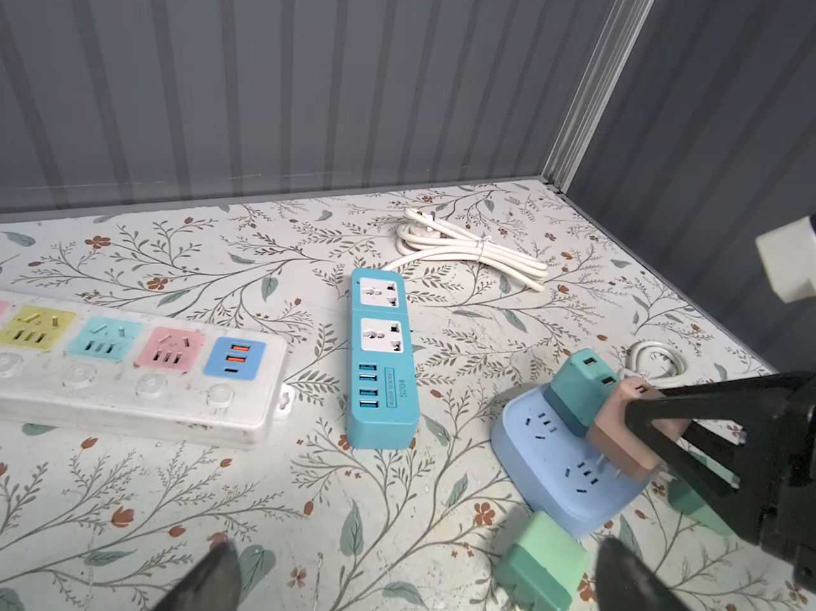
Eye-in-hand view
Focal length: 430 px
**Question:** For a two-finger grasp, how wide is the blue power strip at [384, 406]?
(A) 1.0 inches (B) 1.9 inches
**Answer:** B

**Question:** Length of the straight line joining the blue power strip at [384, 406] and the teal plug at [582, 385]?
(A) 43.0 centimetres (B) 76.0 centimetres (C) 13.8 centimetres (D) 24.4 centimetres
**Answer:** C

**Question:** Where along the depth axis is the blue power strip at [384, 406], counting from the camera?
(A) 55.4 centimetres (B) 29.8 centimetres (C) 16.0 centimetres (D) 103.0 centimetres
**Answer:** B

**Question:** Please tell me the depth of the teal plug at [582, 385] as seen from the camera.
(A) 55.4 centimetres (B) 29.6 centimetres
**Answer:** B

